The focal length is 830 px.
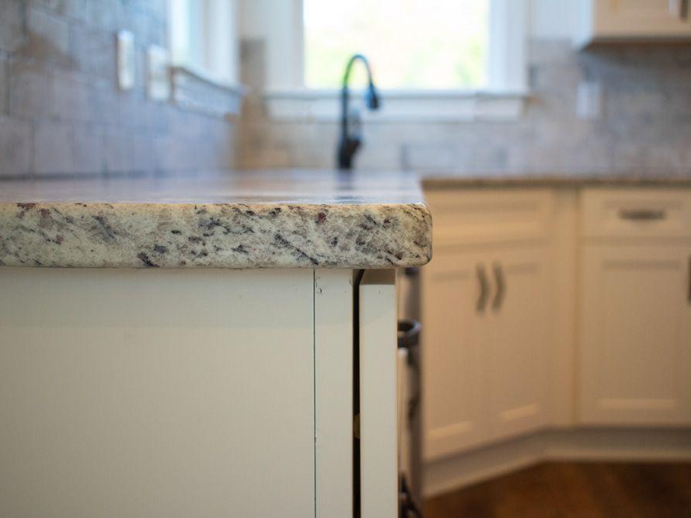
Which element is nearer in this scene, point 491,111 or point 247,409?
point 247,409

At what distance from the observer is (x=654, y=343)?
101 inches

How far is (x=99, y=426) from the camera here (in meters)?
0.57

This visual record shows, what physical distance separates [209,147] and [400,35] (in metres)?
0.95

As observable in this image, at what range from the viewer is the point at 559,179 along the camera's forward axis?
8.17ft

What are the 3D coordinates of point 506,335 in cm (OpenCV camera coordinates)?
(48, 23, 246)

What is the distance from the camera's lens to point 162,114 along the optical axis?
2.14m

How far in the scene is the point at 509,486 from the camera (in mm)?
2430

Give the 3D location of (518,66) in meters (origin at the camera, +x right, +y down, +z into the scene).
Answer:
(0.66, -0.74, 3.17)

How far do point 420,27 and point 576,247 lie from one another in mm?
1144

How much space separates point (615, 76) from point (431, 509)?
184 cm

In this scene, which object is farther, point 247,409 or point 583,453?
point 583,453

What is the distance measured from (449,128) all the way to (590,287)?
3.09 ft

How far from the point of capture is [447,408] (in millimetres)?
2362

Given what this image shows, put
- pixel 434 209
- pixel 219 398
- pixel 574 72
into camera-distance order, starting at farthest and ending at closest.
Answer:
1. pixel 574 72
2. pixel 434 209
3. pixel 219 398

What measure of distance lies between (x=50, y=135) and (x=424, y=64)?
6.59 ft

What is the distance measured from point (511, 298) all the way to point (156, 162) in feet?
3.58

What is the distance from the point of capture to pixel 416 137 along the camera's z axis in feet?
10.5

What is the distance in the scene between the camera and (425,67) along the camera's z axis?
3.21 metres

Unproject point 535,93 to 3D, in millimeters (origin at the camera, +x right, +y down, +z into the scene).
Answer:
(730, -637, 3183)

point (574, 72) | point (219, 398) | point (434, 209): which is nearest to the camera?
point (219, 398)

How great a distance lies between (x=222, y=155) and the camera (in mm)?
2951
